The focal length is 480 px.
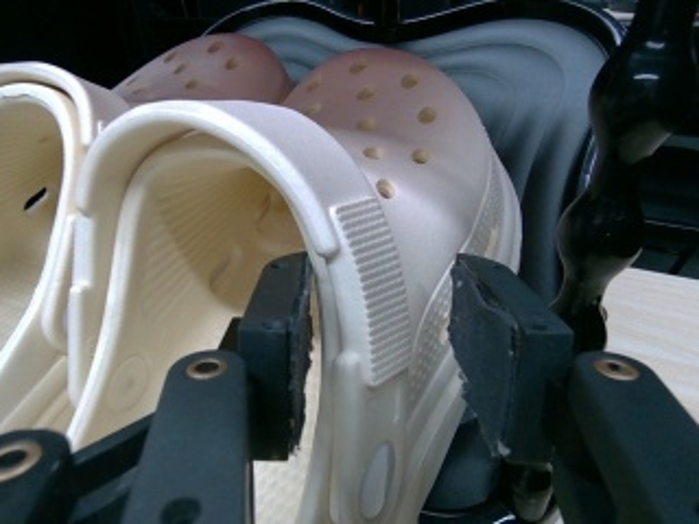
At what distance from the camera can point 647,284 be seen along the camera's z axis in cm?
42.2

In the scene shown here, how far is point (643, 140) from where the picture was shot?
0.09 m

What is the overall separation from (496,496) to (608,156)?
11.1 cm

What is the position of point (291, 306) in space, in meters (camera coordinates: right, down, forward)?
(-0.010, 0.008, 0.080)

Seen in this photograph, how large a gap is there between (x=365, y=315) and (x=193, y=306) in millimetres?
111

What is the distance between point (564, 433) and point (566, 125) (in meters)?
0.21

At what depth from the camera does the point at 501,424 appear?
77 mm

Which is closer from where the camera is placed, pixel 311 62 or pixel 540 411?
pixel 540 411

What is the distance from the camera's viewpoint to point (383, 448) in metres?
0.10

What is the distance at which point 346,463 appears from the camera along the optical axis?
91 millimetres

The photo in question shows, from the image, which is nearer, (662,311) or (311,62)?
(311,62)

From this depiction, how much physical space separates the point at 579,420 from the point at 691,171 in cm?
132.0

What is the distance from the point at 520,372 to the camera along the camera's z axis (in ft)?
0.24

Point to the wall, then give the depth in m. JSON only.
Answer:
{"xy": [374, 289], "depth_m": 0.094}

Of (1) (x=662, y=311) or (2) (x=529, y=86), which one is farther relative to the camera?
(1) (x=662, y=311)

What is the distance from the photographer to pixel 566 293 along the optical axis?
0.11 meters

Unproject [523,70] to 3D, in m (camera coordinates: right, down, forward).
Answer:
(0.096, -0.106, 0.264)

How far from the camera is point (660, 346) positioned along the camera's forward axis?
35.8 cm
